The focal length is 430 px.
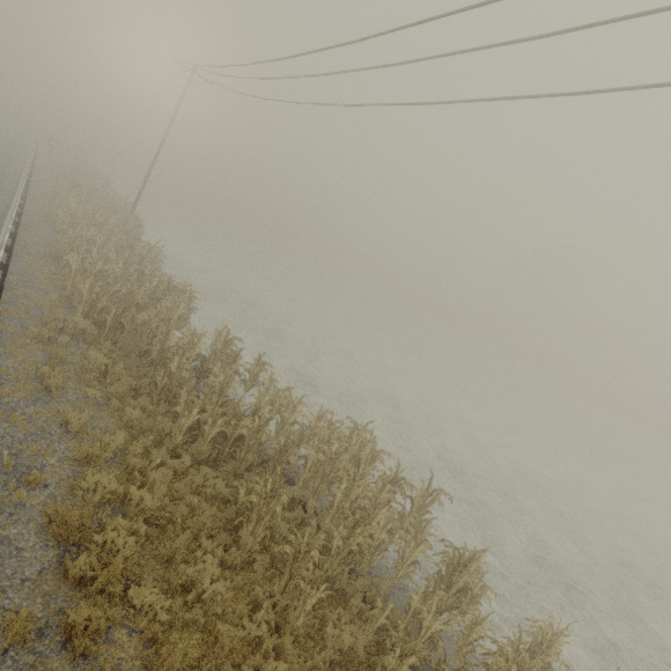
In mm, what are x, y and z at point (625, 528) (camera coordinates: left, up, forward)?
(-13100, -8660, 20660)

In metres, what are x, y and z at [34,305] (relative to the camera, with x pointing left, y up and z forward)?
(10.08, 1.04, 14.09)

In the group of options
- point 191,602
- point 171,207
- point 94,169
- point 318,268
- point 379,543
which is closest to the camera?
point 191,602

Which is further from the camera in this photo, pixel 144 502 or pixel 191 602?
pixel 144 502

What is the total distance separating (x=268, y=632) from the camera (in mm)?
7747

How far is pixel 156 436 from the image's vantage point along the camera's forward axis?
35.4 ft

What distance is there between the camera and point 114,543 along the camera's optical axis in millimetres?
7202

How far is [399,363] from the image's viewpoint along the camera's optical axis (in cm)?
3144

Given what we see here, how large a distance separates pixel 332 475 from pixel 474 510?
719cm

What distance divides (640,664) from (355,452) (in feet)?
29.5

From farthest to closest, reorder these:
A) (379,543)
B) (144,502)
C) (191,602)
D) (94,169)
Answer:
(94,169)
(379,543)
(144,502)
(191,602)

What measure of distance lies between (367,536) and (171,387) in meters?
6.81

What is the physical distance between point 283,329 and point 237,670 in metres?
19.7

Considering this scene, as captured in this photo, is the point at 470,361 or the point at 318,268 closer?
the point at 470,361

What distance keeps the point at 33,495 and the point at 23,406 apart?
282cm

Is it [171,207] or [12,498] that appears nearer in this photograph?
[12,498]
